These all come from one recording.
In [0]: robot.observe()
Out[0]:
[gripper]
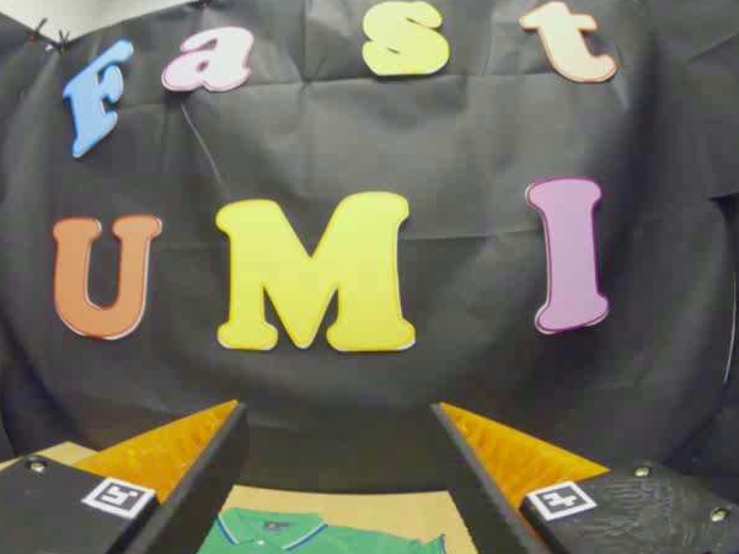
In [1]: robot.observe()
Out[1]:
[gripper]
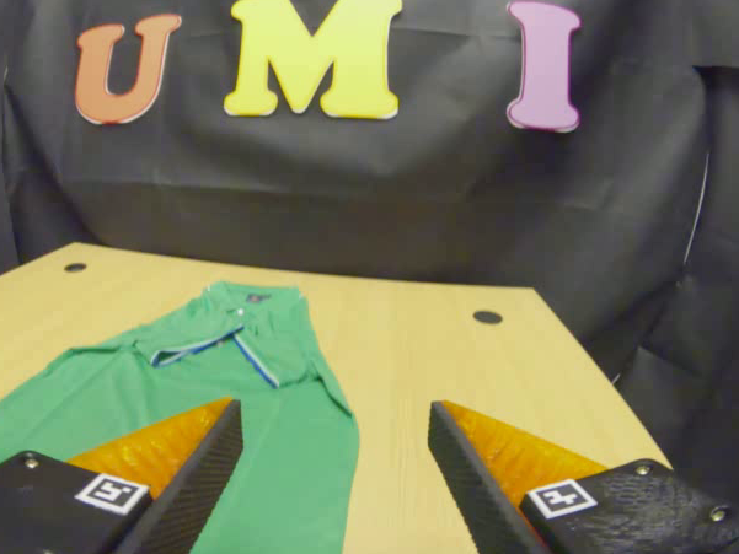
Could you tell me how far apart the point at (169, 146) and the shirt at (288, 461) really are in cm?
Roughly 72.1 cm
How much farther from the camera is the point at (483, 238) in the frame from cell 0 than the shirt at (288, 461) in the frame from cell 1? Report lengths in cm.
33.6 cm
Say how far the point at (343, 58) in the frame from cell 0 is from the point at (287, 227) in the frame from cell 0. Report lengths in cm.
Roughly 46.4 cm
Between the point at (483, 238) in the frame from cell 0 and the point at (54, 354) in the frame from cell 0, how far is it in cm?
Roughly 90.3 cm
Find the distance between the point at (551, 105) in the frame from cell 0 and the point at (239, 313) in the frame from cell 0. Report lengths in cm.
Roughly 78.7 cm
